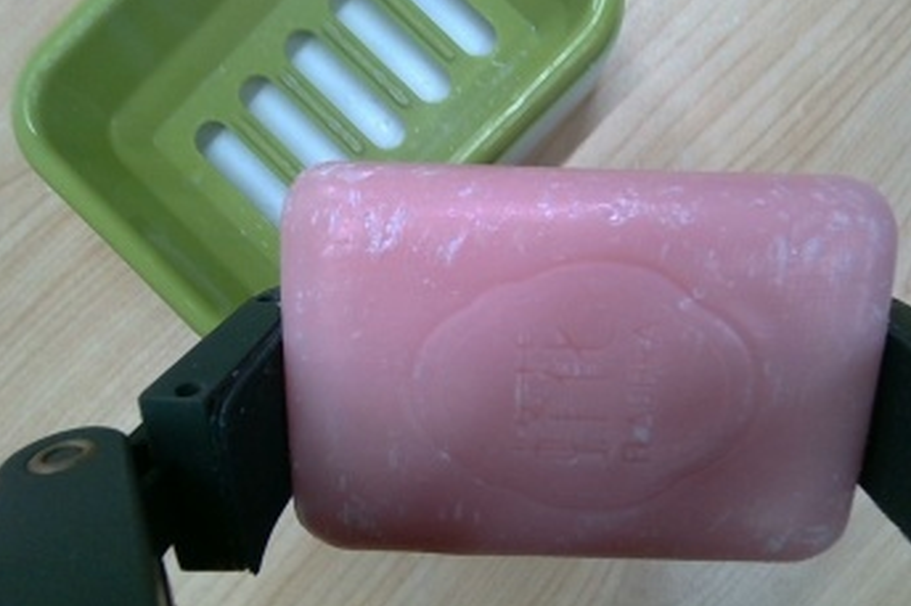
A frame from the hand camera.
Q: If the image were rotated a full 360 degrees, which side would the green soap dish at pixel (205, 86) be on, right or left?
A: left
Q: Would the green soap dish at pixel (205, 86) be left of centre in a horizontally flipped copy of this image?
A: no
